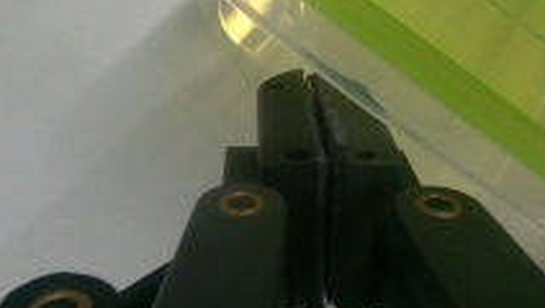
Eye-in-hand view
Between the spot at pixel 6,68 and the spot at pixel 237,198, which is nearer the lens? The spot at pixel 237,198
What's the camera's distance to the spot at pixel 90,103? ~12.0 centimetres
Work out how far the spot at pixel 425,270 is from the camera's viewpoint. ~6.6 centimetres
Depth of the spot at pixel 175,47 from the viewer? ~13.0 centimetres
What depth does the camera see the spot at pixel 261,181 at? ~8.7 centimetres
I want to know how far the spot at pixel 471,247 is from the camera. ~6.9 centimetres
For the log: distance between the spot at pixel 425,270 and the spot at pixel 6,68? ~9.6 centimetres
